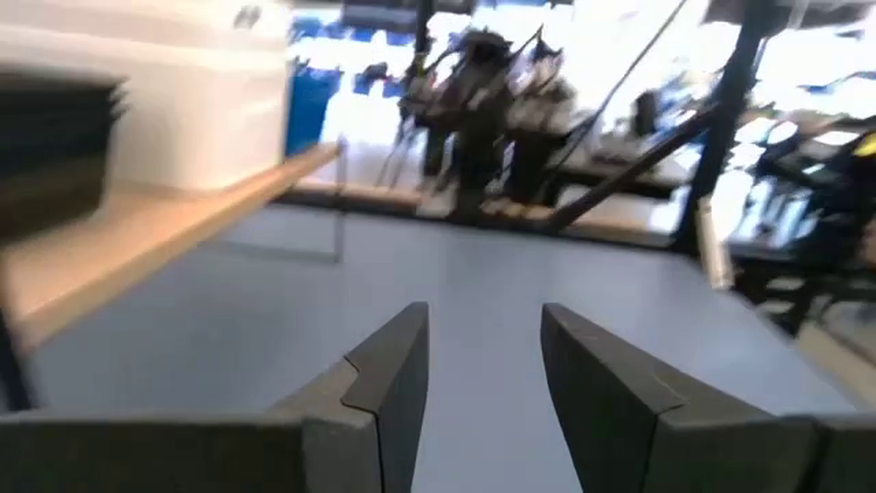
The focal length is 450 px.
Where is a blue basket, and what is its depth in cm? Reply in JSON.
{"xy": [315, 82], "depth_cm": 44.9}
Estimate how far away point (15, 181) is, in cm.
18.1
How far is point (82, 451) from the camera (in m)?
0.035
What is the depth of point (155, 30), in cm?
23.9
